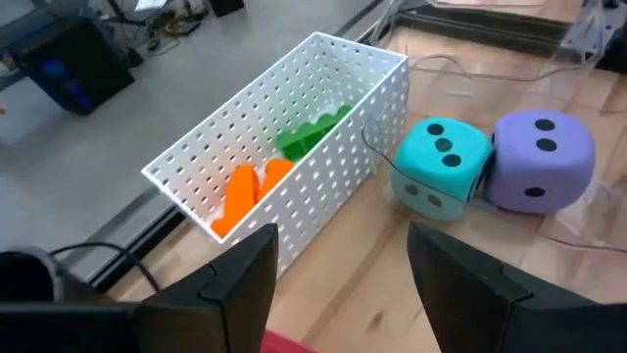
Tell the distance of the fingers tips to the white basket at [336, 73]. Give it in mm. 386 mm.
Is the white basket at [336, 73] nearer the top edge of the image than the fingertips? Yes.
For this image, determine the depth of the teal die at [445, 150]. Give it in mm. 314 mm.
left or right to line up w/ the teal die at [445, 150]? Right.
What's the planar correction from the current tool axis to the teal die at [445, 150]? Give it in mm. Right by 117 mm / down by 25 mm.
